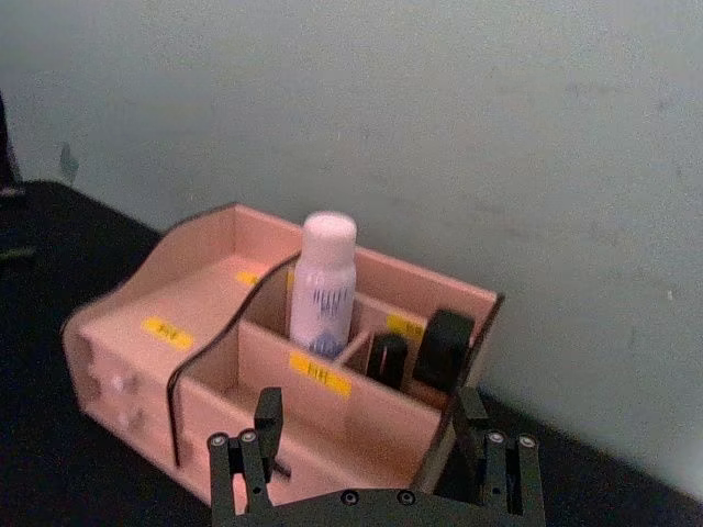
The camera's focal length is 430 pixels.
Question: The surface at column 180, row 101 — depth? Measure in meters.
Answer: Somewhere near 0.556 m.

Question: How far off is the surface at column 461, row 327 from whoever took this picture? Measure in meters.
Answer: That's 0.273 m.

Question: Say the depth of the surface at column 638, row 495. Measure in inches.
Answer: It's about 13.5 in away.

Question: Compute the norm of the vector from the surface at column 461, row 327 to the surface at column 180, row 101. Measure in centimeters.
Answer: It comes to 47.5 cm.

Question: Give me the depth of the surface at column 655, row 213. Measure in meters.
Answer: Roughly 0.317 m from the viewpoint.

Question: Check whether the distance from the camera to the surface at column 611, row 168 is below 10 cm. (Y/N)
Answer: N

